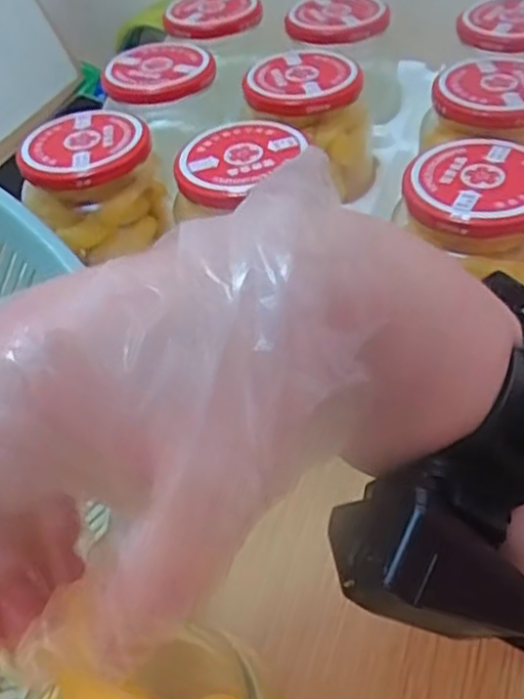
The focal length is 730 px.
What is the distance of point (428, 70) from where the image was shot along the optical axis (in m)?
0.561

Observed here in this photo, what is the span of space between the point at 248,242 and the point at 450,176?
0.203m

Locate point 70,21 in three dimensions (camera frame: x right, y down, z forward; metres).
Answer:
(-0.211, -0.363, 0.811)

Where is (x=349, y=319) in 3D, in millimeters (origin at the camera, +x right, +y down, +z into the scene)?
(21, -7, 170)

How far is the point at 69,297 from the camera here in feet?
0.514

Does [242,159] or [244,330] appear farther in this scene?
[242,159]

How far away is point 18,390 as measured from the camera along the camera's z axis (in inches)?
5.72

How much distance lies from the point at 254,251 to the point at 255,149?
0.221 meters

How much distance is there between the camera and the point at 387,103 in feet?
1.798

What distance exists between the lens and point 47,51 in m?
0.651

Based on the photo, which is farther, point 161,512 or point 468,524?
point 468,524

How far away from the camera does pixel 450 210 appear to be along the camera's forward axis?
318 millimetres

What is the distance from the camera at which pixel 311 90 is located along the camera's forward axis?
41.5cm

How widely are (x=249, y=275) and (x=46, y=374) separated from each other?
0.048m

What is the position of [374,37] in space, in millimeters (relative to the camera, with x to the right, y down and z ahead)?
(77, -211, 489)

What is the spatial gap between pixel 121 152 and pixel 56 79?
0.334 m

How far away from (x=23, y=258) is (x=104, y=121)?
111 millimetres

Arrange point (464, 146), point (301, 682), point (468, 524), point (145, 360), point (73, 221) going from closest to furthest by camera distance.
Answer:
1. point (145, 360)
2. point (468, 524)
3. point (301, 682)
4. point (464, 146)
5. point (73, 221)

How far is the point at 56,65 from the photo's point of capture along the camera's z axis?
659 mm

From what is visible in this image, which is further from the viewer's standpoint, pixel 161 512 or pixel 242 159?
pixel 242 159

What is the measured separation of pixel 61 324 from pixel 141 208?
0.871 ft

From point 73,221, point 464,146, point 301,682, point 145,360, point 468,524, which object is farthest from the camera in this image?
point 73,221

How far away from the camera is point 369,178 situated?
45.8 cm
